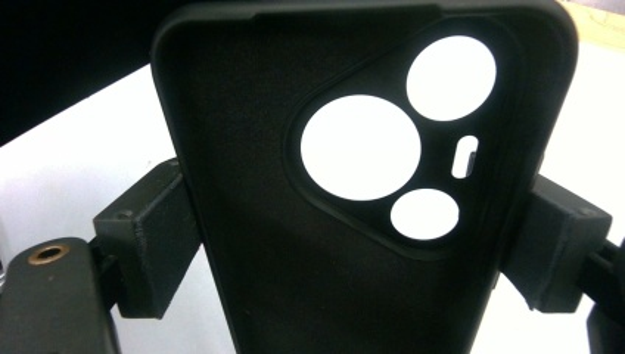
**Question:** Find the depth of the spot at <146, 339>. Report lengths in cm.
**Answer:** 20.0cm.

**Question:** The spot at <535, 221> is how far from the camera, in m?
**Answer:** 0.071m.

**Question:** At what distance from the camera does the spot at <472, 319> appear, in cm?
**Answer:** 8.1cm.

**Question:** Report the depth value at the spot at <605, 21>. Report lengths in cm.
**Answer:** 33.9cm.

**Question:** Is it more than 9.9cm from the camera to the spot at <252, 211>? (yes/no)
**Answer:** No.

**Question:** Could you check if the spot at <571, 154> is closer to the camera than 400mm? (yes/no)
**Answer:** Yes.

